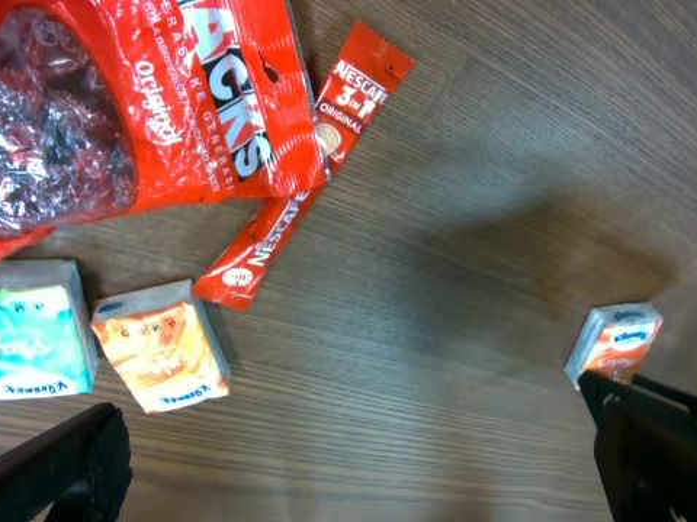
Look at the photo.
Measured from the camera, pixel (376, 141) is 23.9 cm away.
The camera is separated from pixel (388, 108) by 23.0 cm.
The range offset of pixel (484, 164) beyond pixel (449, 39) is 4.4 cm.
